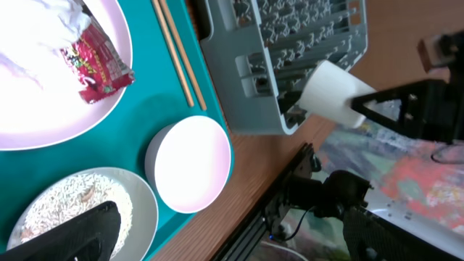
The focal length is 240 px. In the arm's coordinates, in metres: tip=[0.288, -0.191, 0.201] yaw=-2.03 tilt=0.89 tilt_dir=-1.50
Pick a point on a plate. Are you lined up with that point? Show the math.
Plate: pixel (44, 119)
Where the gripper would land if lowered straight down: (80, 155)
Offset right in the picture ≈ -0.029 m
Offset up in the picture ≈ 0.037 m
Picture right, in the arm's axes = (cos(yaw), sin(yaw)) = (cos(-2.03), sin(-2.03)) = (-0.443, -0.896)
Picture up, in the arm's axes = (-sin(yaw), cos(yaw)) = (0.896, -0.443)
Move = offset right × picture right + offset up × picture up = -0.029 × (-0.443, -0.896) + 0.037 × (0.896, -0.443) = (0.046, 0.010) m
Goal = tip + move = (0.288, -0.191) + (0.046, 0.010) = (0.334, -0.181) m
Distance to move = √(0.046² + 0.010²) = 0.047 m
Lined up (within 0.02 m)? 0.047 ≥ 0.02, so no
